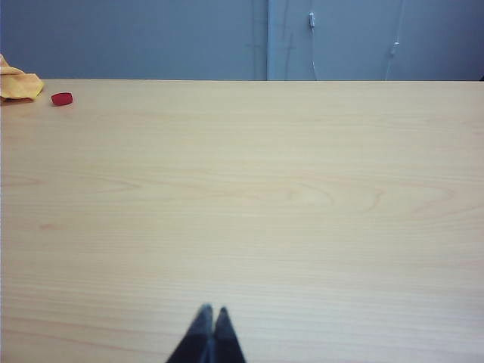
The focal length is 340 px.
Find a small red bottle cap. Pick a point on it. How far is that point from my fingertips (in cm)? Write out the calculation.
Where the fingertips would meet: pixel (214, 320), depth ≈ 9.5 cm
Small red bottle cap: pixel (63, 99), depth ≈ 59.5 cm
Ahead = object depth - fingertip depth = 59.5 - 9.5 = 50.0 cm
Right of the fingertips ≈ -31.0 cm
Down from the fingertips ≈ -18.1 cm
Total distance = √(ahead² + right² + down²) = √(50.0² + (-31.0)² + (-18.1)²) = 61.6 cm
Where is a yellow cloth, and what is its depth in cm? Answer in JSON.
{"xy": [17, 82], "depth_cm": 62.3}
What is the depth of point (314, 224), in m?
0.325
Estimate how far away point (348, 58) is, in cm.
176.9
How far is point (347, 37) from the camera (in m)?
1.715
